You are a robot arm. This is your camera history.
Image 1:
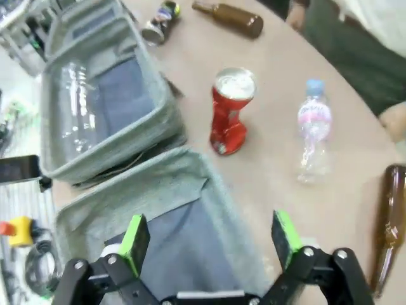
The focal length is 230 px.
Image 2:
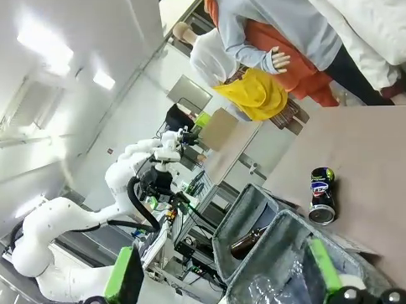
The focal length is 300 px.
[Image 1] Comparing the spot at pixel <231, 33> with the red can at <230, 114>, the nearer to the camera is the red can at <230, 114>.
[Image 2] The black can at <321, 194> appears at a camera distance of 594 millimetres.
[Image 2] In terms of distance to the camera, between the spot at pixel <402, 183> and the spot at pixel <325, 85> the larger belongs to the spot at pixel <325, 85>.
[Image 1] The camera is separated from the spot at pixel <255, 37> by 448 millimetres.
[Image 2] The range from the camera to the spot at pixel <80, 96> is 3590 millimetres.
